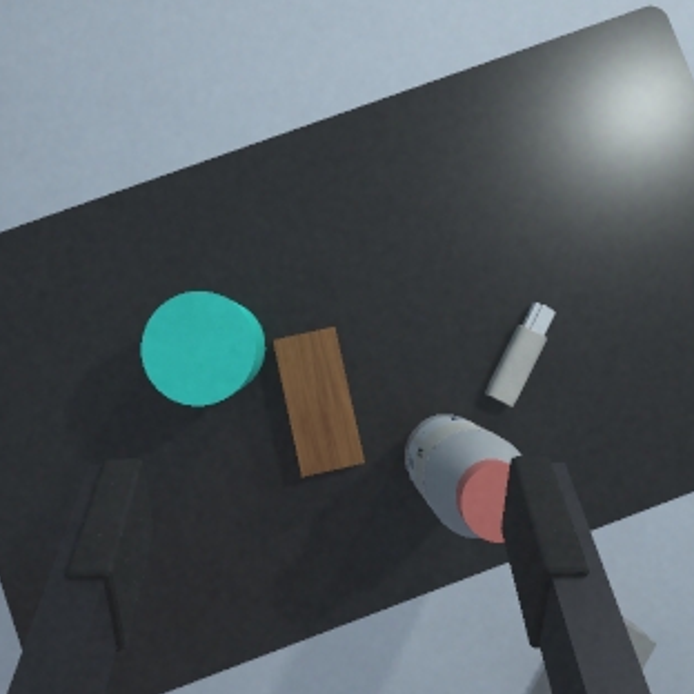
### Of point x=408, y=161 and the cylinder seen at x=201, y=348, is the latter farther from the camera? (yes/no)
No

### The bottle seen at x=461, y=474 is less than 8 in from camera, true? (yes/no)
No

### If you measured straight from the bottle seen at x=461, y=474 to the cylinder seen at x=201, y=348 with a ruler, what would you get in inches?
5.1 in

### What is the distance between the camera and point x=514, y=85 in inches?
17.9 in

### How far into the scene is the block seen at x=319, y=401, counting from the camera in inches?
17.1 in

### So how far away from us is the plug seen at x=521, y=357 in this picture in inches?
17.4 in

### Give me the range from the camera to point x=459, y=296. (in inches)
17.9 in

